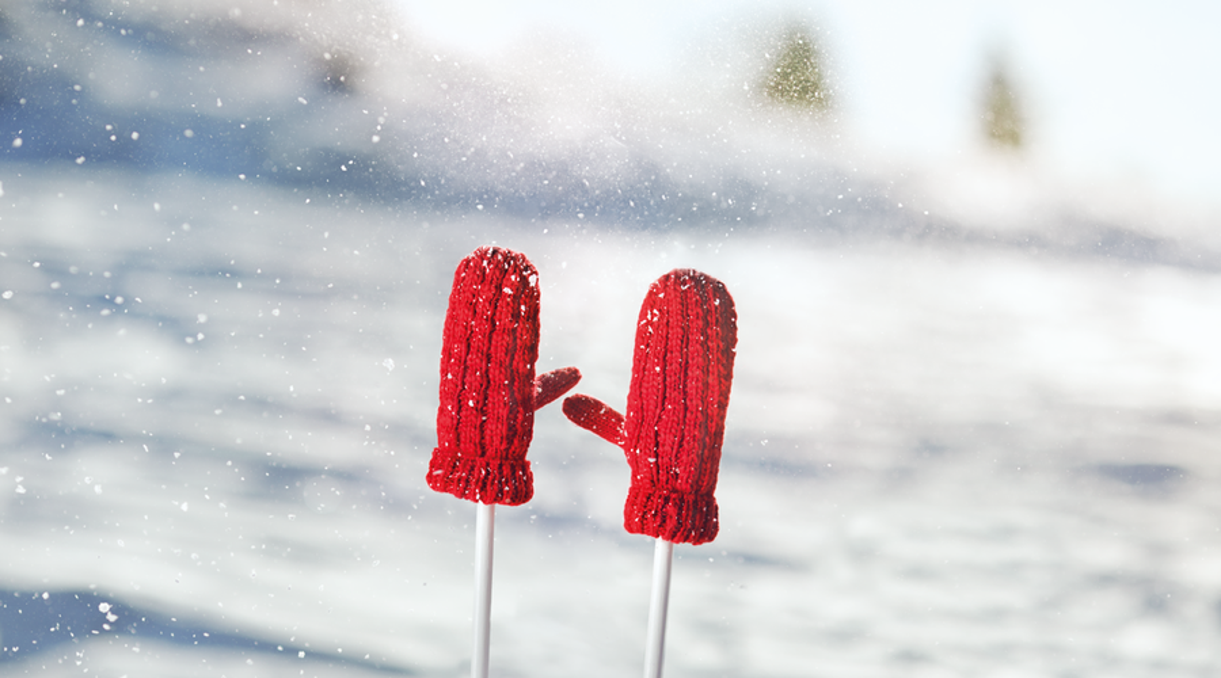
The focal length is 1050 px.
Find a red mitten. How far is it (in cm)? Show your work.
Pixel: (673, 408)
Edges: (660, 536), (689, 270)
Apparent span = √((689 − 660)² + (536 − 270)²) = 268 px
True span ≈ 23.4 cm
Distance from the camera = focal length × true span / apparent span = 1050 × 23.4 / 268 = 91.7 cm
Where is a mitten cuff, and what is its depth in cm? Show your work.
Pixel: (482, 479)
Edges: (429, 469), (533, 487)
Apparent span = √((533 − 429)² + (487 − 469)²) = 106 px
True span ≈ 9.3 cm
Distance from the camera = focal length × true span / apparent span = 1050 × 9.3 / 106 = 92.1 cm
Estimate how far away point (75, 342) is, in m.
1.271
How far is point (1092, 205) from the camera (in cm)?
117.0
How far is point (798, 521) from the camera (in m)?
1.229
